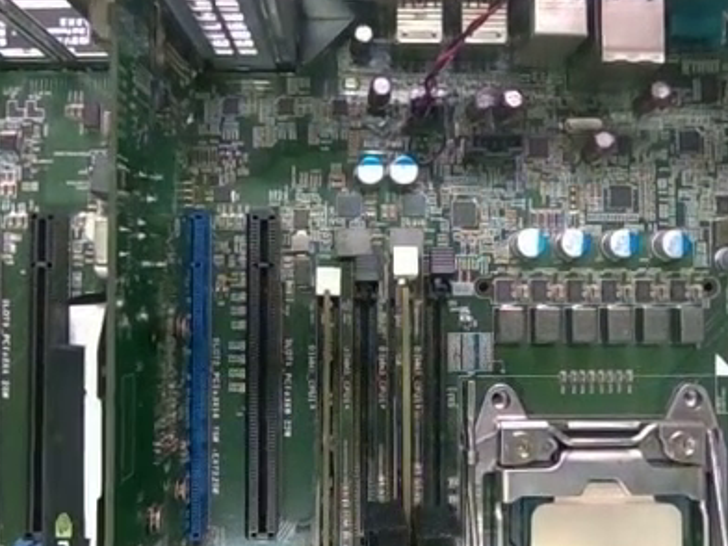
What's the straight distance from the ram near (411, 420) over to the socket near (606, 513)?
A. 40mm B. 60mm
=> B
How far does the socket near (606, 513) lie from the point of view of this shot?
A. 206mm B. 106mm C. 402mm
=> A
What's the distance from my viewpoint to the ram near (411, 420)?
A. 211mm B. 335mm
=> A
dist the spot at pixel (324, 2) to the spot at pixel (598, 123)?
A. 125mm B. 86mm
=> B
